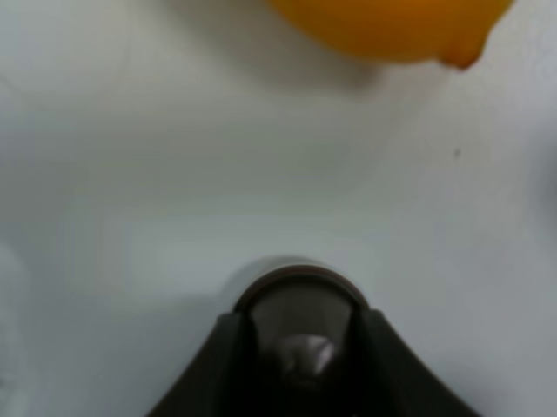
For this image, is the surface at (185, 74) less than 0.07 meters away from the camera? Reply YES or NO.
NO

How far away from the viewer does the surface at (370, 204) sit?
0.119 meters

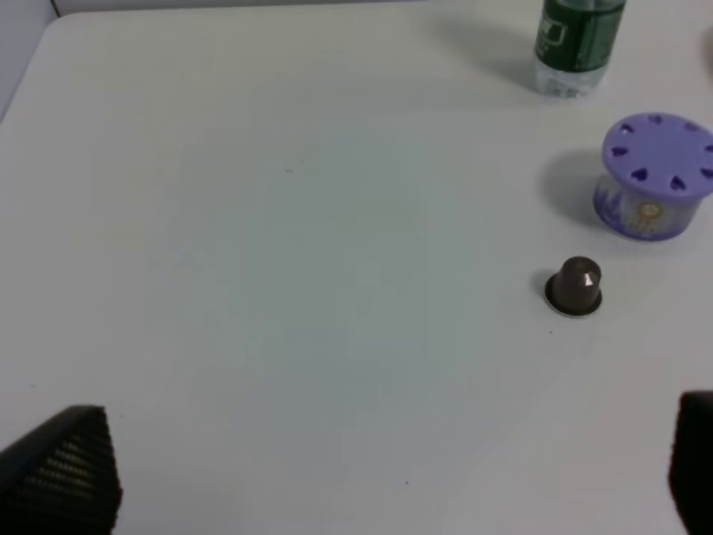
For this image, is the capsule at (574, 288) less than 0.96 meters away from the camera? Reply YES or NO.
YES

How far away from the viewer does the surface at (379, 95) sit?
0.573 meters

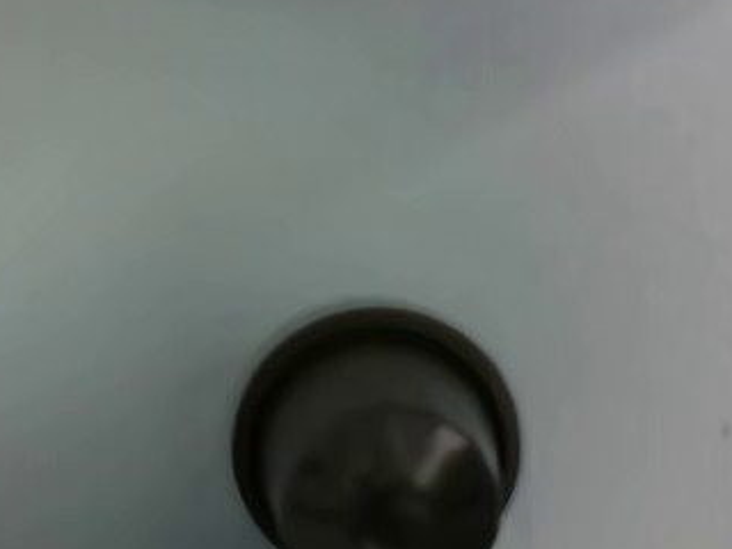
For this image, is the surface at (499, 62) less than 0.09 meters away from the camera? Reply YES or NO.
NO

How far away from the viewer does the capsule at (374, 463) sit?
0.137 meters

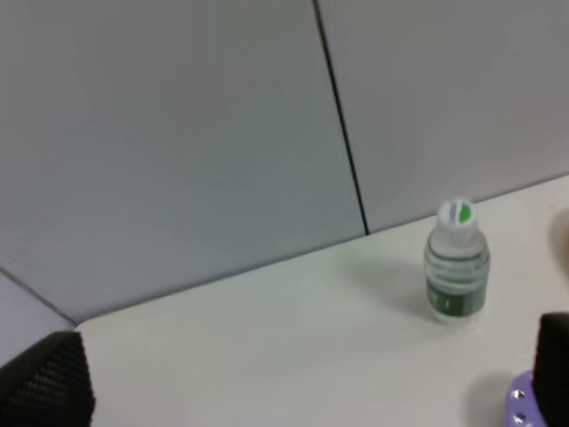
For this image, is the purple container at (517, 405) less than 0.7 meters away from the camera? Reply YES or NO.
YES

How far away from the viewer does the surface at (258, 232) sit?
0.624 meters

